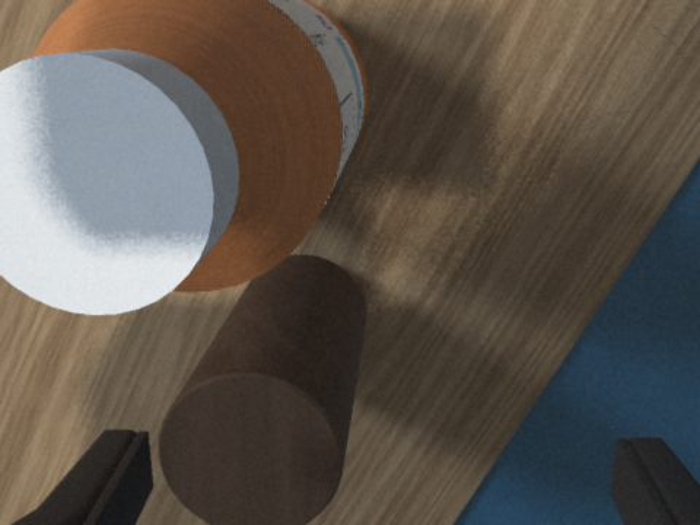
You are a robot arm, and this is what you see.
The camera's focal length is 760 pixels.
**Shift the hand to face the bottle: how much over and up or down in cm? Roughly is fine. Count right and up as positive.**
-2, +5

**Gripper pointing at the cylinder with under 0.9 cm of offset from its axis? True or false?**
False.

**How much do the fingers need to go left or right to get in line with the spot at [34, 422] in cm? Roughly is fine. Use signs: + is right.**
-11

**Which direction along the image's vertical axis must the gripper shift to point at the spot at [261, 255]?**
up

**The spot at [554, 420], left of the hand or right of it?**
right

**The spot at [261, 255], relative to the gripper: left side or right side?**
left

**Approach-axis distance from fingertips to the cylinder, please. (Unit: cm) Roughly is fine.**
2

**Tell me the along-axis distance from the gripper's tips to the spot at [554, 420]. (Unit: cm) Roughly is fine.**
10

